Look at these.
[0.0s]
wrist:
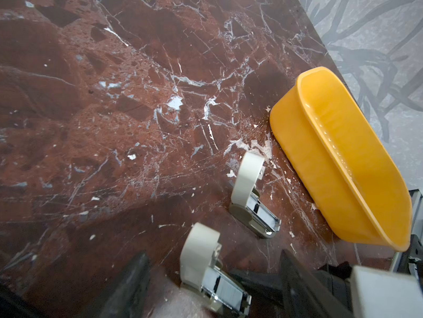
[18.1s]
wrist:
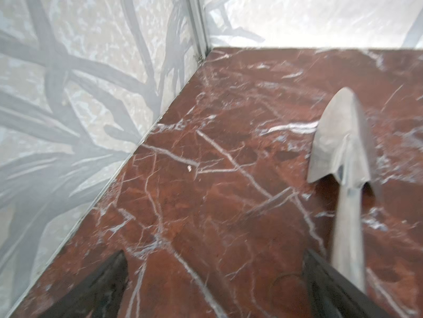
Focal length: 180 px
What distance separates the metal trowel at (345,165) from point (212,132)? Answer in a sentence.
The straight-line distance between the metal trowel at (345,165) and point (212,132) is 162 mm.

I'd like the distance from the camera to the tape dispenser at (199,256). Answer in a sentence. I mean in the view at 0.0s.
Looking through the camera, the tape dispenser at (199,256) is about 113 mm away.

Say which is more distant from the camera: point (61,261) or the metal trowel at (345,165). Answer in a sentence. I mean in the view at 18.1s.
Depth comparison of point (61,261) and the metal trowel at (345,165): the farther is point (61,261).

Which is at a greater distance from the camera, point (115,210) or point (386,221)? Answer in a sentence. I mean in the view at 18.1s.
Of point (115,210) and point (386,221), the camera is farther from point (115,210).

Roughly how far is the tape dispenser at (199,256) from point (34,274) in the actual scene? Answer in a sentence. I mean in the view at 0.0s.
The tape dispenser at (199,256) and point (34,274) sit about 103 mm from each other.

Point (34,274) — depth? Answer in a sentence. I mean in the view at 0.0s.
From the lens, point (34,274) is about 112 mm away.

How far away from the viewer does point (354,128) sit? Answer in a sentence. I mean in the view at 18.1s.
In camera coordinates, point (354,128) has a depth of 192 mm.

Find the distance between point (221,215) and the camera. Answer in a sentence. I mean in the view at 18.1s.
The distance between the lens and point (221,215) is 191 mm.

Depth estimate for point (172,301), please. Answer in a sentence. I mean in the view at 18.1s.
The image puts point (172,301) at a depth of 158 mm.

